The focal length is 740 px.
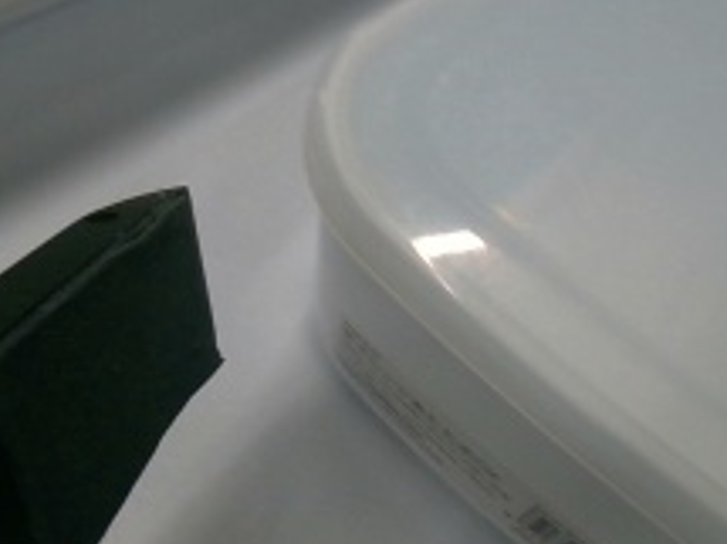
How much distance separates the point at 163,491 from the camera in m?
0.135

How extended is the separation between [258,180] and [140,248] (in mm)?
92

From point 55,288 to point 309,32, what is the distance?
0.465ft

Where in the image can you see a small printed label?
(522, 501)

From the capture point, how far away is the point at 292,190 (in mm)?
171

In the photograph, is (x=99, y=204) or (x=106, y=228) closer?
(x=106, y=228)

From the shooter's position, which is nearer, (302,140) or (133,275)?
(133,275)

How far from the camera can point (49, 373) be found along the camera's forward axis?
0.228 ft

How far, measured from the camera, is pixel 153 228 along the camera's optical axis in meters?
0.083

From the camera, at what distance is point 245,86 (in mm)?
185

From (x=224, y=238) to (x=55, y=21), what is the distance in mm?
74

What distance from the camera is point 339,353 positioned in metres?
0.146

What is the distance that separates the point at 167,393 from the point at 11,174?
9.9 centimetres

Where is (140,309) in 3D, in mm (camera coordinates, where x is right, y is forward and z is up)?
(-23, 82, -4)

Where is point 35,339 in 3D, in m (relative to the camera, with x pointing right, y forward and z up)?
(-0.027, 0.068, -0.006)

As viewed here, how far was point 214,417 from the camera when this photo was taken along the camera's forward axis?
142mm

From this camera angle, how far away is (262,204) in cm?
16.8

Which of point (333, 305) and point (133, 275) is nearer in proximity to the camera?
point (133, 275)
